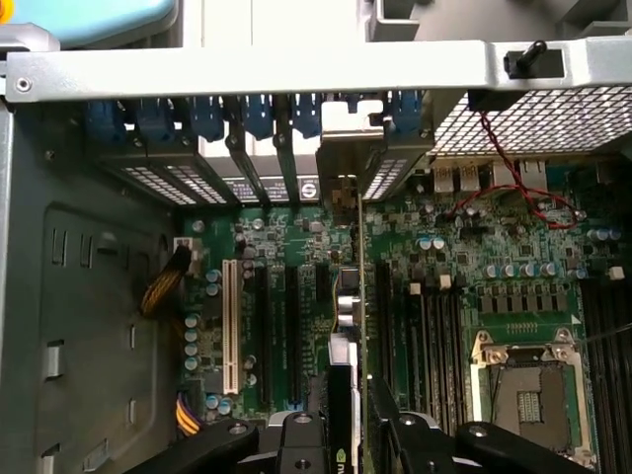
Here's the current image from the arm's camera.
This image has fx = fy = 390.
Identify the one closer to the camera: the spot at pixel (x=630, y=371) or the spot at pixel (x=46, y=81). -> spot at pixel (x=46, y=81)
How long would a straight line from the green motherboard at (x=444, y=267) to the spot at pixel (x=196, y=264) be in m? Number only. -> 0.169
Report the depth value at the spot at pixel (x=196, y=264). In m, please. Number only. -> 0.255
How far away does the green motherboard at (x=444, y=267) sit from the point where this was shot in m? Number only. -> 0.269
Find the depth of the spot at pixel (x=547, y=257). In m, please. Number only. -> 0.271
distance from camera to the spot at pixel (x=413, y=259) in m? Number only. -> 0.269
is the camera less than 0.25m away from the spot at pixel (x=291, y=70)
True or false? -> True.
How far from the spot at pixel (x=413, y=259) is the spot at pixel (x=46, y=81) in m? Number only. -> 0.221
